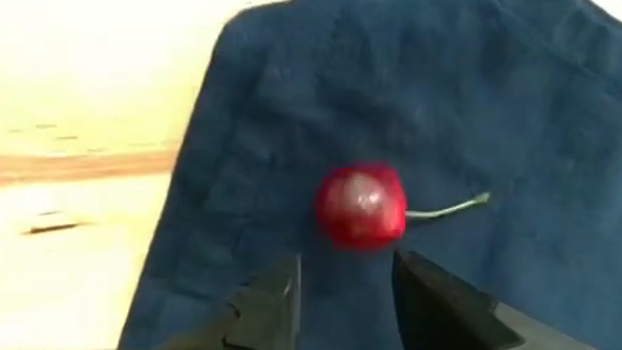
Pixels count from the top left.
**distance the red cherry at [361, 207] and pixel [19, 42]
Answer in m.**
0.086

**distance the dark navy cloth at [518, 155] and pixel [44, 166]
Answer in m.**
0.123

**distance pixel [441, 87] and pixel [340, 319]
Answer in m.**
0.068

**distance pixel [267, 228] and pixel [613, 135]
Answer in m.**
0.103

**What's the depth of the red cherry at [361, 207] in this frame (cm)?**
10.1

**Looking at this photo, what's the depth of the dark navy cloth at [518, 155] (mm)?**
115

